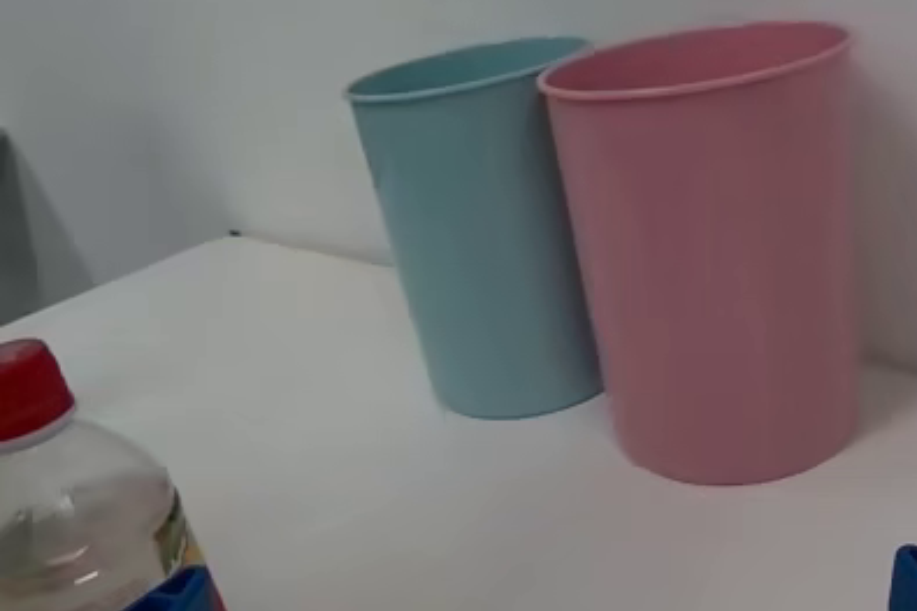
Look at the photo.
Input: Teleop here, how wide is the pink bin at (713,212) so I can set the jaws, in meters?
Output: 0.141 meters
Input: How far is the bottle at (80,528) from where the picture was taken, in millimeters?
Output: 288 millimeters
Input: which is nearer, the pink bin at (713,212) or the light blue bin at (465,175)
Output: the pink bin
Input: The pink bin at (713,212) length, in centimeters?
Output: 26.4 centimeters
